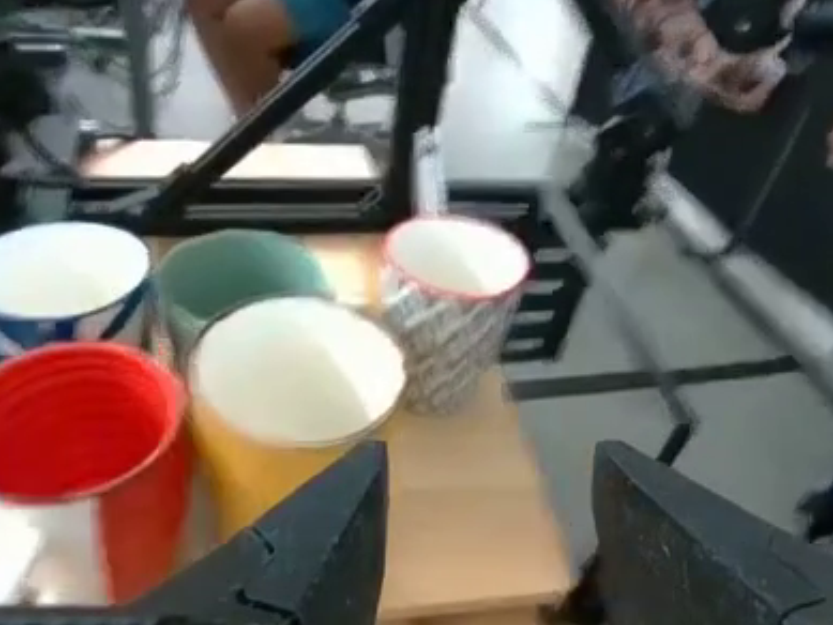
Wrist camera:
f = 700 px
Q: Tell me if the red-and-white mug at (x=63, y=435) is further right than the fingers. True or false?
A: false
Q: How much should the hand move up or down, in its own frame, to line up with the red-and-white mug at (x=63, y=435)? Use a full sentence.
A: The up/down move of the end effector in its own frame that lines it up with the red-and-white mug at (x=63, y=435) is 82 mm down.
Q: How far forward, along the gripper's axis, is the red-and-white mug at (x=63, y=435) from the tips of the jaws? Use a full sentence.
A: The forward distance from the fingertips along the gripper's axis to the red-and-white mug at (x=63, y=435) is 176 mm.
